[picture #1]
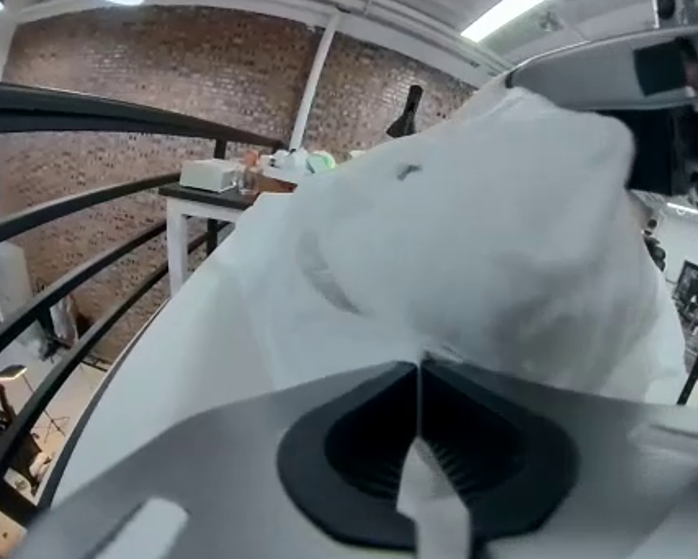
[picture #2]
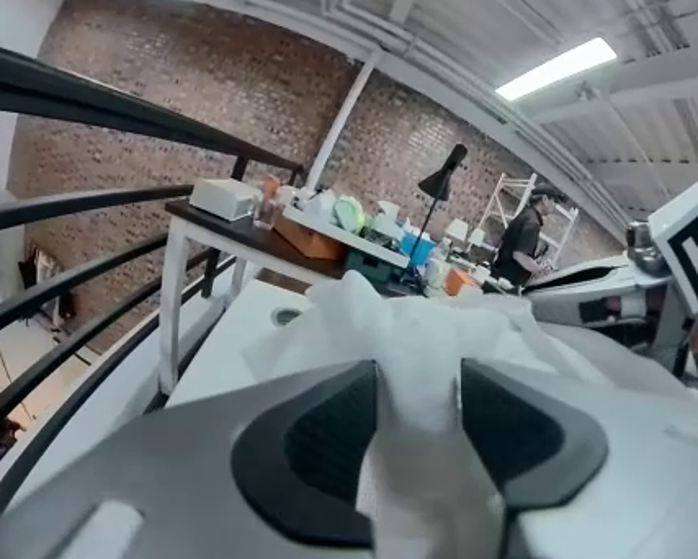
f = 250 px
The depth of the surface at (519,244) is 141cm.
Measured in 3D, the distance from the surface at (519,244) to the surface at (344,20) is 275cm.
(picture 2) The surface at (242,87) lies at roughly 227cm from the camera.
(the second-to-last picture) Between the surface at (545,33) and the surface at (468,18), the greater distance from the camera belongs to the surface at (468,18).
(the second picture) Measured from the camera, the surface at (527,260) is 141cm away.
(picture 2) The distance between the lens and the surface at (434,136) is 249cm.
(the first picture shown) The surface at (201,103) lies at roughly 226cm from the camera.
